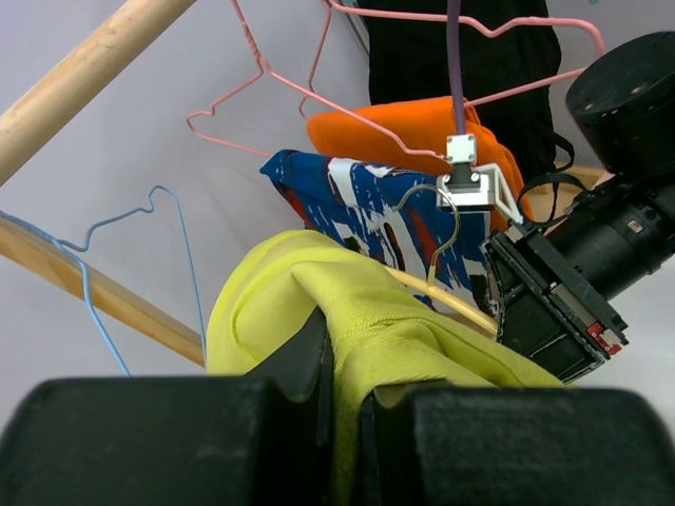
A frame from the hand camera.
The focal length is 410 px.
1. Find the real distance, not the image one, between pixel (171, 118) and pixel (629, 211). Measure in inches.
It comes to 22.0 in.
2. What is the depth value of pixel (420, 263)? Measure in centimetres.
47.9 cm, roughly.
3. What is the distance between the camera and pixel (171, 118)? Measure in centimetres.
58.1 cm, roughly.
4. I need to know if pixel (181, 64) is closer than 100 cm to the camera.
yes
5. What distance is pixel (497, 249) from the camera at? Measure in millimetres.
Approximately 274 mm.
